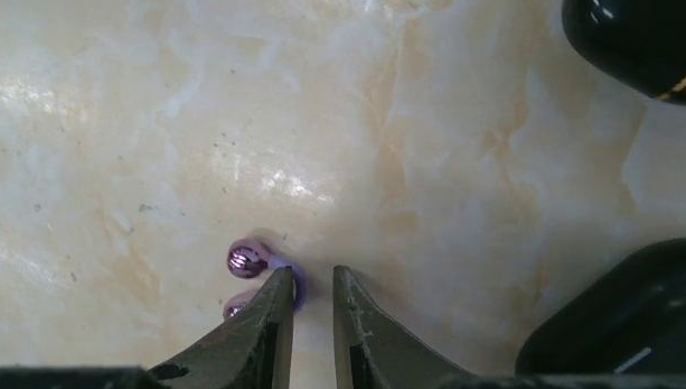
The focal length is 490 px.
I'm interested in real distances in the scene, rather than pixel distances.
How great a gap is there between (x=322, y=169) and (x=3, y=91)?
115 millimetres

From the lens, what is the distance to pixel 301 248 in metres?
0.151

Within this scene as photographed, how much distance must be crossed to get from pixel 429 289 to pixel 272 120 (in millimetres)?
68

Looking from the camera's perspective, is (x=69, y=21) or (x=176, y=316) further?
(x=176, y=316)

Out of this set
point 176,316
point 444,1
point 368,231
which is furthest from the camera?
point 176,316

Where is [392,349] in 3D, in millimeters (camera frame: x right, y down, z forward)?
(9, 28, 86)

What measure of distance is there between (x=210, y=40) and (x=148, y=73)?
0.94 inches

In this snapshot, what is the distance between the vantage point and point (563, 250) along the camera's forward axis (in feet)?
0.434

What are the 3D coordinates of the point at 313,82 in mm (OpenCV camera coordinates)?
(-8, -31, 135)

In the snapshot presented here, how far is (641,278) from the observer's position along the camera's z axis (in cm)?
11.4

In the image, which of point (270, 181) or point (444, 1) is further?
point (270, 181)

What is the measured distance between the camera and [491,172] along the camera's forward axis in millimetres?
131

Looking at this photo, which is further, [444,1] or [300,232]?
[300,232]

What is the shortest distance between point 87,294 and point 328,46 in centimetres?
12.9

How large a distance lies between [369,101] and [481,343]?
79 millimetres

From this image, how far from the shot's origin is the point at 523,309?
0.140m

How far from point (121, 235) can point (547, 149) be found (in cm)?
13.9

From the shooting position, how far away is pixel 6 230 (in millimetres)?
179

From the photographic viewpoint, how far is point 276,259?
15.2cm

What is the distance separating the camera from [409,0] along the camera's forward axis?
0.124m

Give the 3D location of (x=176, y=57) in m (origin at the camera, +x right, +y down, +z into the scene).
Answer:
(-0.049, -0.040, 0.143)

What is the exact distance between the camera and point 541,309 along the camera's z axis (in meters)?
0.139

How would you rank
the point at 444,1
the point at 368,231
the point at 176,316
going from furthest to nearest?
the point at 176,316
the point at 368,231
the point at 444,1
